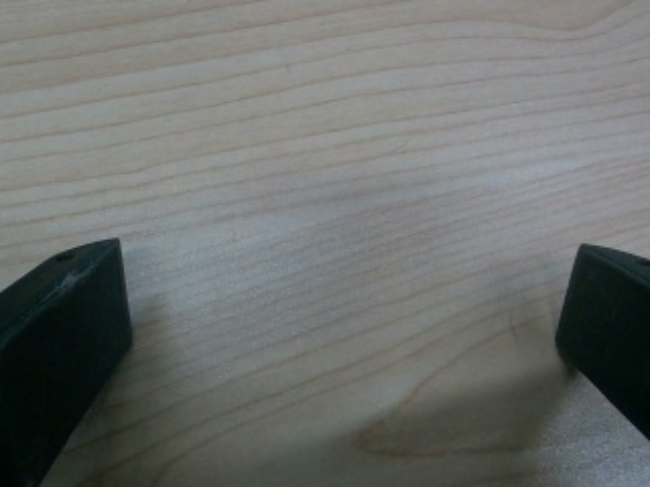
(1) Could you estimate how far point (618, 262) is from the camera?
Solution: 0.072 m.
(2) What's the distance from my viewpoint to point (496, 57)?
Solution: 0.138 m.
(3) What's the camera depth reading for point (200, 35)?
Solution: 0.138 m.
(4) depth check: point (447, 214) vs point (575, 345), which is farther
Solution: Point (447, 214).
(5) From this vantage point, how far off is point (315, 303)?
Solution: 0.103 m.
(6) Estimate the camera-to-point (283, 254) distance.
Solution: 0.108 m.
